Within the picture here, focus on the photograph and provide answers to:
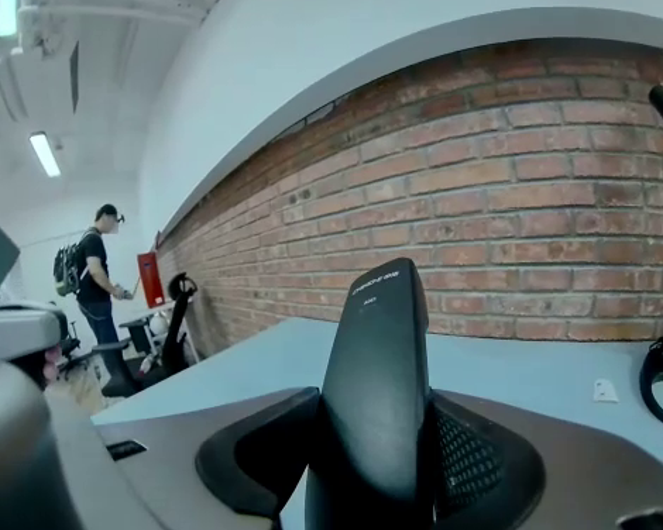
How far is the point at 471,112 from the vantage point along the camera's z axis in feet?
1.153

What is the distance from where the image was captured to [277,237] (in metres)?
0.853

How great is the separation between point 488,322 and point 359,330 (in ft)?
1.536

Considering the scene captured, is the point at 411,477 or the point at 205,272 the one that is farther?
the point at 205,272

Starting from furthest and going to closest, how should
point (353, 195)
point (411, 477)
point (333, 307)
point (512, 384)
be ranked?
point (333, 307) > point (353, 195) > point (512, 384) > point (411, 477)

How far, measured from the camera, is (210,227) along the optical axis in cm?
130.0

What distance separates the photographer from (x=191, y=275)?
5.981 feet

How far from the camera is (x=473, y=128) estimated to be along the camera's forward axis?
14.12 inches

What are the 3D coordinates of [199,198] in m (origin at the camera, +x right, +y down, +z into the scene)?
(-0.803, -0.406, 1.211)

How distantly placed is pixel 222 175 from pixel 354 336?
1110 mm

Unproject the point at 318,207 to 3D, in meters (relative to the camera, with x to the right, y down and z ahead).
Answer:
(-0.045, -0.184, 0.686)

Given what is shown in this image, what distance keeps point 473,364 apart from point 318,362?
35.5cm

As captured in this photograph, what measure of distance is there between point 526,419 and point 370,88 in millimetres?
706

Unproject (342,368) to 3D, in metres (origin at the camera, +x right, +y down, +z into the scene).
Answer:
(0.004, 0.051, 0.098)

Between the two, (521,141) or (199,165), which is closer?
(521,141)

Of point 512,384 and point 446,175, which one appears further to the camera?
point 446,175

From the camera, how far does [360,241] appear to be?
60.3cm

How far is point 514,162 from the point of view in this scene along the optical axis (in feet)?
1.045

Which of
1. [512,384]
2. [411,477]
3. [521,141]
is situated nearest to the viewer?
[411,477]

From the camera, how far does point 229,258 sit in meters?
1.187

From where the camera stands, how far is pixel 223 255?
1233 mm

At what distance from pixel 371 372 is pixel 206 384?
56.6 centimetres

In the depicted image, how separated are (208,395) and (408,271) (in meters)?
0.541
